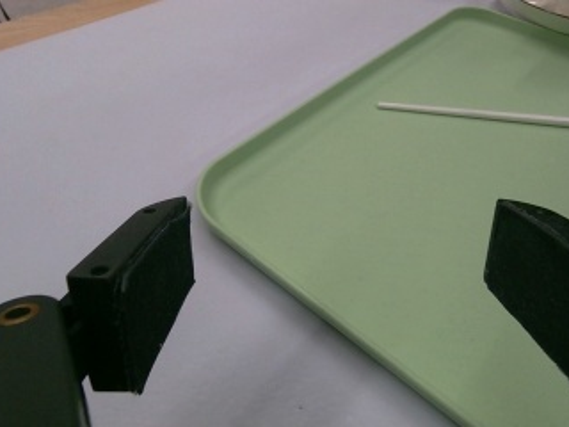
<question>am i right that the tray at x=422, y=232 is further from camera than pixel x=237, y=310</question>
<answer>yes</answer>
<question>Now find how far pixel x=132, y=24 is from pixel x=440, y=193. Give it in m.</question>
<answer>distance from pixel x=440, y=193 to pixel x=132, y=24 is roughly 0.307 metres</answer>
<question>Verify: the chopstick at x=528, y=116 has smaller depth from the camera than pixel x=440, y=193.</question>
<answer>no</answer>
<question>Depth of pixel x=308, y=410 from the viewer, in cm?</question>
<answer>Looking through the camera, pixel x=308, y=410 is about 15.2 centimetres away.</answer>
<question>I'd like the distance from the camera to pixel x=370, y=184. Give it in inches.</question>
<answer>Pixel x=370, y=184 appears at a camera distance of 9.0 inches.</answer>
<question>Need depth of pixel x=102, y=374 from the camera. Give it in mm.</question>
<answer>Measured from the camera, pixel x=102, y=374 is 72 millimetres away.</answer>
